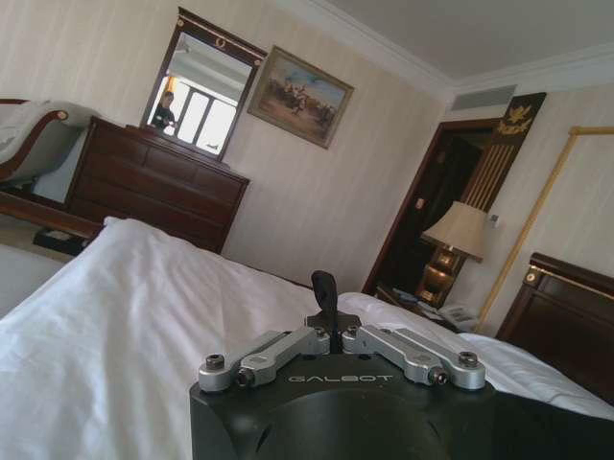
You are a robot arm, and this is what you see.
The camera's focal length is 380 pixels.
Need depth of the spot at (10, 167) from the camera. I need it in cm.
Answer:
Somewhere near 229.7 centimetres.
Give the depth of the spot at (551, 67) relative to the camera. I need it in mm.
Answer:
2682 millimetres.
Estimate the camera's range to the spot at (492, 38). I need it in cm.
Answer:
It's about 273.1 centimetres away.
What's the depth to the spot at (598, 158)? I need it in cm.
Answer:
It's roughly 211.0 centimetres from the lens.
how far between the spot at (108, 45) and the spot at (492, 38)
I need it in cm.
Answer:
Estimated: 289.6 centimetres.
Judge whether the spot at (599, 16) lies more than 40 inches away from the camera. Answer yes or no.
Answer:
yes
